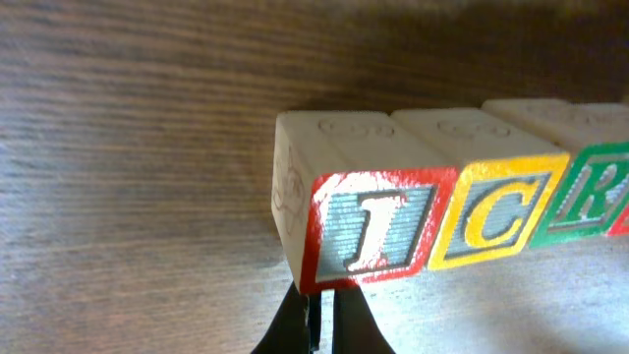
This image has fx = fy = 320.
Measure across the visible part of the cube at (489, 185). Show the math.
True size: about 4.0 cm
Opposite edges: (474, 109), (504, 256)
Size in the image = sqrt((504 - 474)^2 + (256 - 109)^2) = 150 px
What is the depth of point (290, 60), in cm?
7.1
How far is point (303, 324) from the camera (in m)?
0.067
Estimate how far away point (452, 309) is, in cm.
14.9
